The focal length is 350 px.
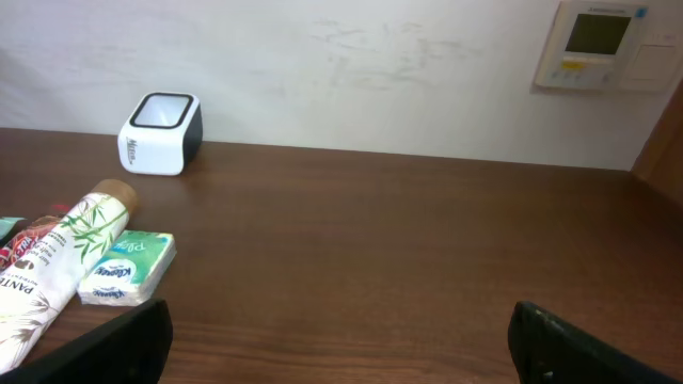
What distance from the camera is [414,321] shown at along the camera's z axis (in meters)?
0.305

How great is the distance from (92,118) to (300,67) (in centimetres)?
38.1

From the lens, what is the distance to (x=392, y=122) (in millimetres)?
604

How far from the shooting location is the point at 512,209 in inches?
19.41

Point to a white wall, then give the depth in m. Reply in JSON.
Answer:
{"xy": [342, 74], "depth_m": 0.563}

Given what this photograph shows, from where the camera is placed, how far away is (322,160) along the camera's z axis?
23.13 inches

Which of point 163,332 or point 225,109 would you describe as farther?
point 225,109

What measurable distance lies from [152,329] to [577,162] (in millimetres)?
752

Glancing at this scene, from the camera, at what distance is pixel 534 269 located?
0.382 m

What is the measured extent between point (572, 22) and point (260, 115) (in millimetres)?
510

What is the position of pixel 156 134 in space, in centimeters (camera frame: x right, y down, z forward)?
(-25.1, -7.7, 47.5)

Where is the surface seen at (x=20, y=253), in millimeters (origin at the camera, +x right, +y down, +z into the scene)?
(-255, 50, 275)

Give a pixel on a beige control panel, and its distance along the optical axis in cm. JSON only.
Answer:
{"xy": [603, 43], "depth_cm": 53.2}

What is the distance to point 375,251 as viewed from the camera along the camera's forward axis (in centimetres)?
38.7

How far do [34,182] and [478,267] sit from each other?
1.870 feet

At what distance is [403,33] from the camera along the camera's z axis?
53.2 cm

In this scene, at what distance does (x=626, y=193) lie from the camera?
57.2 cm

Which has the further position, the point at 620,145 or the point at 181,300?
the point at 620,145
